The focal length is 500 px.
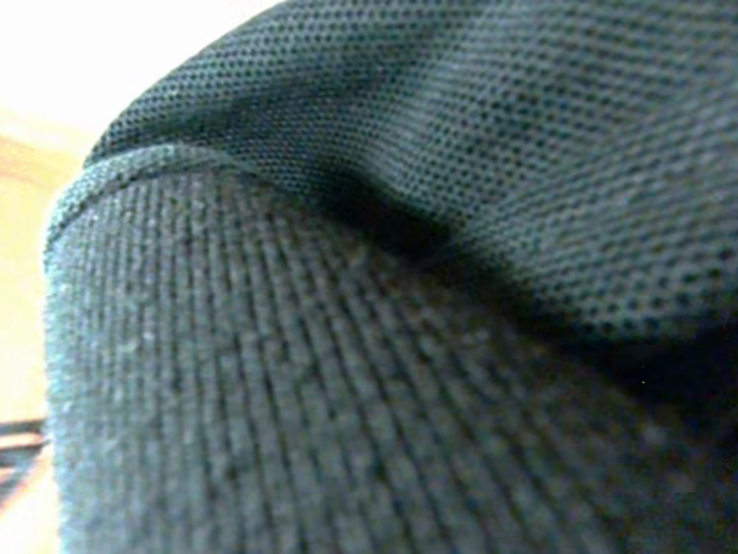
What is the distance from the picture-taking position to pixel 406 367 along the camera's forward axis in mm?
63

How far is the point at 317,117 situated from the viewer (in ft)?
0.33

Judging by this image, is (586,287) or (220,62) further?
(220,62)

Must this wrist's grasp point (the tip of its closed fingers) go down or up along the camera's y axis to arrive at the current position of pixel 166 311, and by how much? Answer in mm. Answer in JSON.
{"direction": "up", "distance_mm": 29}

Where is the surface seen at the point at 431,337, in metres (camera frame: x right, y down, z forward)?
(0.008, 0.008, 0.067)

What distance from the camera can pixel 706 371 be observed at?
6.9 cm

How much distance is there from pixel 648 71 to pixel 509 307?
0.04 meters

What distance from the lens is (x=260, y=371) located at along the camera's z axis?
0.210 ft

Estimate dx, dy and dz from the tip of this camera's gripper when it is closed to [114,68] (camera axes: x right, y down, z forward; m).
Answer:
(-0.328, -0.310, 0.533)

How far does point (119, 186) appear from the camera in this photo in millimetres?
96

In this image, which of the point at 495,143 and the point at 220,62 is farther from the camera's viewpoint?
the point at 220,62

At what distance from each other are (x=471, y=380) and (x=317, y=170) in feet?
0.21

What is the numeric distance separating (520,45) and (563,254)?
0.03 meters

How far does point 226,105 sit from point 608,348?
0.09 meters

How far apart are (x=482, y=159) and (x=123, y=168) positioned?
0.232 feet

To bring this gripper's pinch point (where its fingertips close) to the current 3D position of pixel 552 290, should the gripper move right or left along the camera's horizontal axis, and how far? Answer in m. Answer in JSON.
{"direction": "right", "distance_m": 0.035}

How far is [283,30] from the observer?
0.09 metres

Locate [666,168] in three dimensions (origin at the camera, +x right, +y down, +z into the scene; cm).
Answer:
(3.7, -1.4, 6.6)

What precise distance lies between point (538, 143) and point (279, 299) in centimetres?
4.5

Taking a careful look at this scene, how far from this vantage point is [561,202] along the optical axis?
0.07 m

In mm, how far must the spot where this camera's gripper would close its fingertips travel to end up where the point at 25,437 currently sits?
333

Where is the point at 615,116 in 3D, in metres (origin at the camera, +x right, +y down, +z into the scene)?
(0.033, -0.022, 0.070)

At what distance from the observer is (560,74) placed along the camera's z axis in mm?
72

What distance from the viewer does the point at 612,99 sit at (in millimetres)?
70
